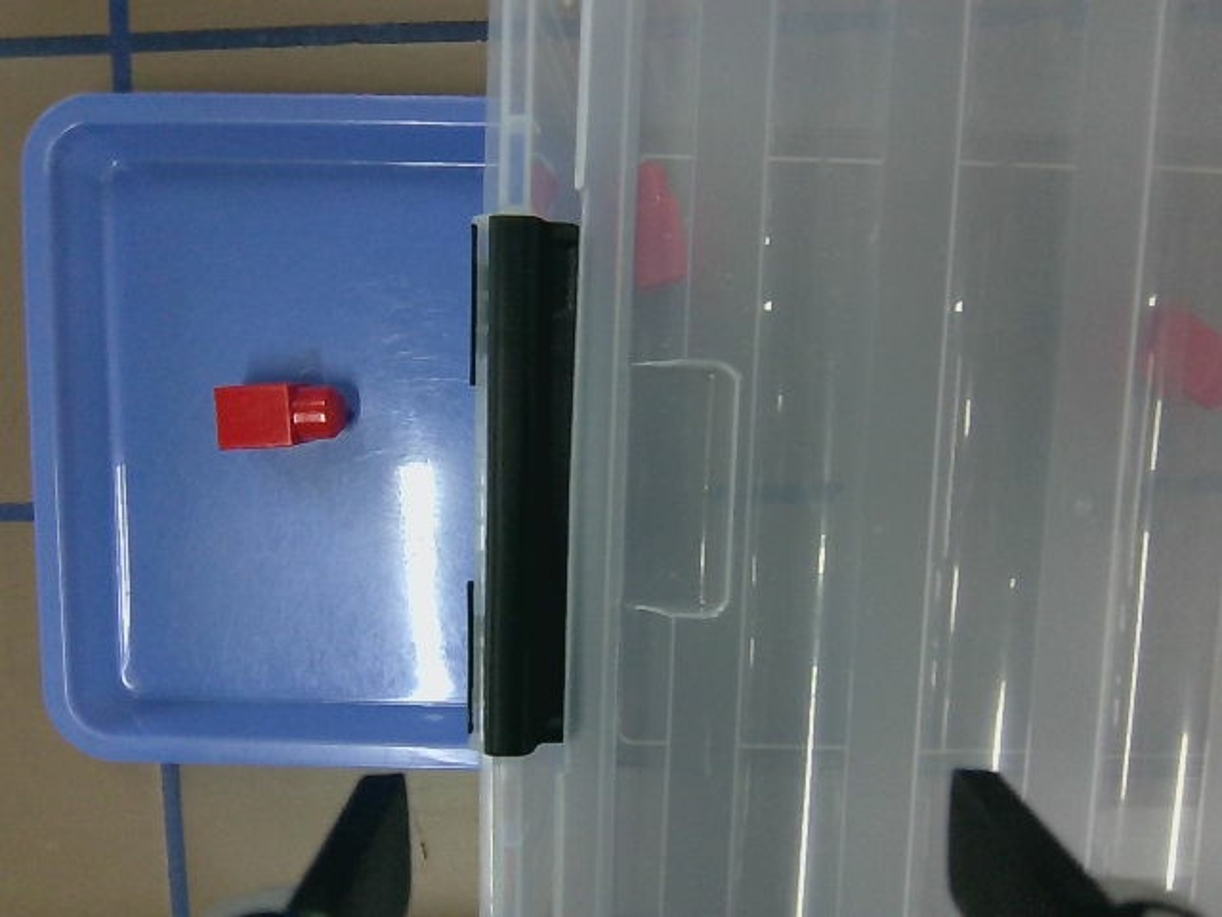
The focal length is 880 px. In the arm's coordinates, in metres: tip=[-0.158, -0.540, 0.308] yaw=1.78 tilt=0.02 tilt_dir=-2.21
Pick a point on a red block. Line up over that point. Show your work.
Red block: at (279, 415)
Spot straight below the gripper: (649, 520)
Gap right in the picture ≈ -0.182 m
Gap up in the picture ≈ 0.058 m
Picture right, in the arm's axes = (cos(yaw), sin(yaw)) = (cos(1.78), sin(1.78)) = (-0.208, 0.978)
Picture up, in the arm's axes = (-sin(yaw), cos(yaw)) = (-0.978, -0.208)
Move = gap right × picture right + gap up × picture up = -0.182 × (-0.208, 0.978) + 0.058 × (-0.978, -0.208) = (-0.019, -0.190) m
Target = tip + move = (-0.158, -0.540) + (-0.019, -0.190) = (-0.177, -0.730) m
Distance to move = √((-0.019)² + (-0.190)²) = 0.191 m
Lined up before the move (within 0.02 m)? 0.191 ≥ 0.02, so no
